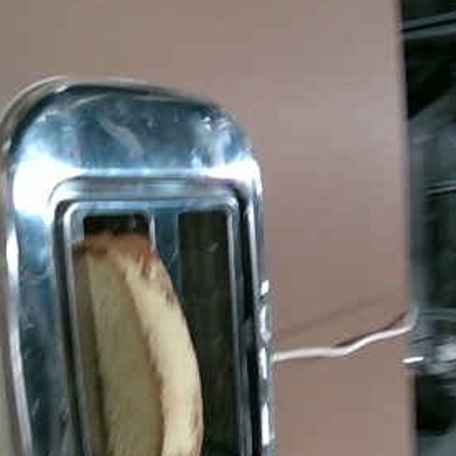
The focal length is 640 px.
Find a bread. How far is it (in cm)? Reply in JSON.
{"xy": [142, 364], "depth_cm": 25.5}
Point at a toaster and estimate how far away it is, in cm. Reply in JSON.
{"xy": [27, 389], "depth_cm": 24.6}
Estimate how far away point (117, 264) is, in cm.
25.6
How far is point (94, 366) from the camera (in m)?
0.266
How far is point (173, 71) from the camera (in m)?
0.524
